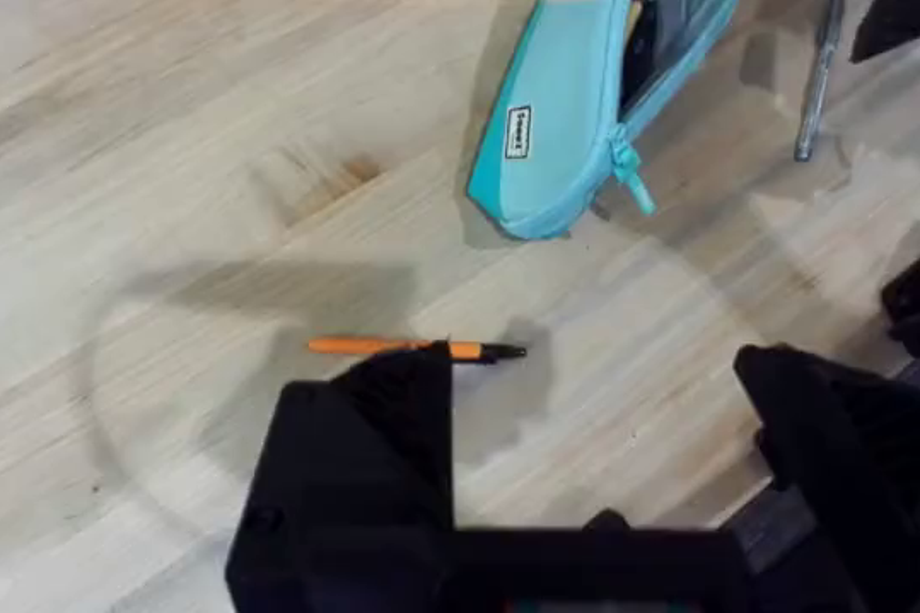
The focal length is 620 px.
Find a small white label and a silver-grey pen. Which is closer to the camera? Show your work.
Small white label: pixel (518, 142), depth ≈ 39.3 cm
Silver-grey pen: pixel (813, 94), depth ≈ 50.6 cm
Depths: 39.3 < 50.6
Closer: small white label
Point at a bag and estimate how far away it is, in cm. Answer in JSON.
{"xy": [564, 128], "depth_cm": 37.0}
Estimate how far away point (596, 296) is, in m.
0.456
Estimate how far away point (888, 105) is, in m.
0.530
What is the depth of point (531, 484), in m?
0.441
